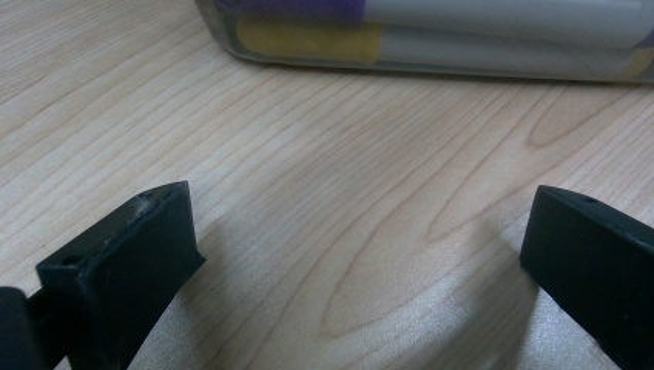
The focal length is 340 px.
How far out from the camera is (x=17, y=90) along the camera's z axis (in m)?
0.121

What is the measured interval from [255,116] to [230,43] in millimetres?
27

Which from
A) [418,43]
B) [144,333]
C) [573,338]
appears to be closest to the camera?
[144,333]

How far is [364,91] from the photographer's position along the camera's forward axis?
12.3 cm

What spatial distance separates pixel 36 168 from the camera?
0.108 meters

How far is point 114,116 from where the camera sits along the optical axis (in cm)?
11.6

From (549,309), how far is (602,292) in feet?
0.098

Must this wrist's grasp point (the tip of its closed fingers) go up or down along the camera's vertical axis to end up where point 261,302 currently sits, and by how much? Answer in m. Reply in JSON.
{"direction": "down", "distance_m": 0.025}

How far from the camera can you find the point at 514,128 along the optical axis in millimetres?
117

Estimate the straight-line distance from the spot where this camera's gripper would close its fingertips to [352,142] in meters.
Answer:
0.022

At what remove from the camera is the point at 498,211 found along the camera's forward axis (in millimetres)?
104

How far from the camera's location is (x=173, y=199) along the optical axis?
0.075 m

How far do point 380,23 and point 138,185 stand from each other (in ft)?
0.303

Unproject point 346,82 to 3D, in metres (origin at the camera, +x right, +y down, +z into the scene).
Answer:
(0.007, -0.038, 0.124)

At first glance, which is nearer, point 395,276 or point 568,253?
point 568,253

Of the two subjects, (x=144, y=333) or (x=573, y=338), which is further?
(x=573, y=338)

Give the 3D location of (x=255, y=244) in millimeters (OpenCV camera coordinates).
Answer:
(-21, 17, 99)

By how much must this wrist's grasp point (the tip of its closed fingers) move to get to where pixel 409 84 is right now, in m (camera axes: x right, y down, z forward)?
(0.021, -0.045, 0.011)

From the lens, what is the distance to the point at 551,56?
0.367 ft

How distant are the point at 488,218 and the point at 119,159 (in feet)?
0.392

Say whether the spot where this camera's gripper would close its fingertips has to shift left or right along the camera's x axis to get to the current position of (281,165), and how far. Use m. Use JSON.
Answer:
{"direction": "left", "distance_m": 0.024}

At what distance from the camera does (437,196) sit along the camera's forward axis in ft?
0.347

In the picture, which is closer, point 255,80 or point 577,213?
point 577,213

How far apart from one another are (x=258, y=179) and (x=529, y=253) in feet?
0.261

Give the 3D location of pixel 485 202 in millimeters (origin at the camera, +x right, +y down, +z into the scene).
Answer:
(50, 5, 105)

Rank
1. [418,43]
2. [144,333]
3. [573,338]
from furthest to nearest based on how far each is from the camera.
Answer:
[418,43]
[573,338]
[144,333]

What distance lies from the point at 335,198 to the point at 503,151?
60mm
